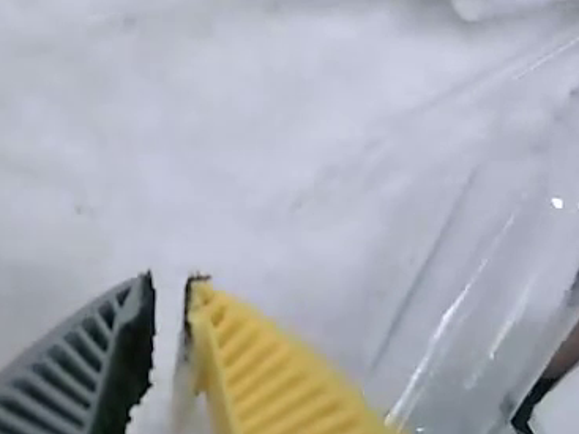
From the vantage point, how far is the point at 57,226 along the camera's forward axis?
19.7cm

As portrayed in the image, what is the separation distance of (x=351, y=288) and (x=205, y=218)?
0.05 meters

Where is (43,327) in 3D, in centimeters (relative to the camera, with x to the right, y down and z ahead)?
(-7.5, 3.4, 21.3)

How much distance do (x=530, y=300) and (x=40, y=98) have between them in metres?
0.16

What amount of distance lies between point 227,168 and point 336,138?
0.03m

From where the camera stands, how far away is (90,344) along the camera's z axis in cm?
11.0

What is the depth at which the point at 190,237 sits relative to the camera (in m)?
0.20

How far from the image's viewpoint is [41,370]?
0.337 ft

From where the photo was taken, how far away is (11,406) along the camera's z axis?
3.73 inches

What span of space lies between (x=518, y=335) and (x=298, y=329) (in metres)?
0.07

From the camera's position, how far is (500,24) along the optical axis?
0.19 m

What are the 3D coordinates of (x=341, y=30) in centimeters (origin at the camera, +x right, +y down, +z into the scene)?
(1.3, -4.7, 18.2)

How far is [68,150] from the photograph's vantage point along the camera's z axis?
18.6 cm

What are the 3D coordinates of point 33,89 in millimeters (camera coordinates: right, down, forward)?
(-66, -33, 177)

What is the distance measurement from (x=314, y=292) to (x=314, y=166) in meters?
0.04

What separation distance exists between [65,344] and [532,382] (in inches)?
7.27

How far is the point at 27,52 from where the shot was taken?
0.17 m

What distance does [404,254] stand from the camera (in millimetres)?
219
